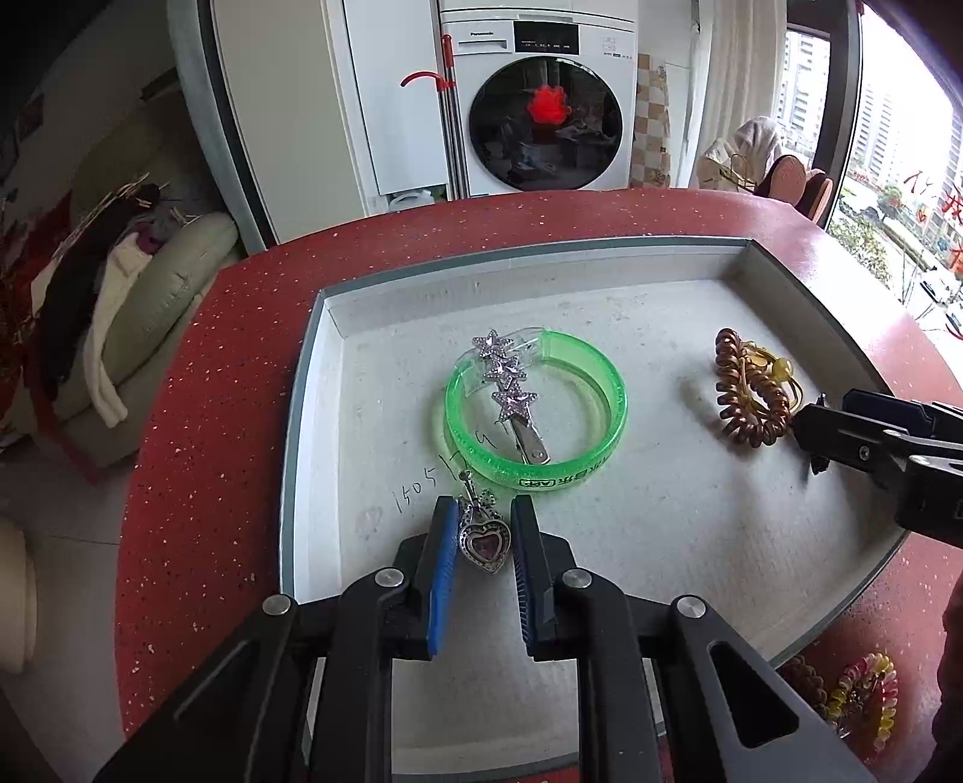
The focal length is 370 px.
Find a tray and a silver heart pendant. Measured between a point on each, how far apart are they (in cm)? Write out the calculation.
Tray: pixel (684, 509), depth ≈ 12.6 cm
Silver heart pendant: pixel (483, 542), depth ≈ 12.4 cm
Difference in the image plane ≈ 7.8 cm
Depth difference = 12.6 − 12.4 = 0.2 cm
Distance = √(difference in the image plane² + depth difference²) = √(7.8² + 0.2²) = 7.8 cm
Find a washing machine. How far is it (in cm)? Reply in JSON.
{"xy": [536, 120], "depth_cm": 86.3}
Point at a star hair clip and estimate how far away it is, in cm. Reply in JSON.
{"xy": [503, 368], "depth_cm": 15.0}
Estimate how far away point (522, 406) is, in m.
0.143
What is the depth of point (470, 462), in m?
0.139
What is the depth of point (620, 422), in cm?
13.6
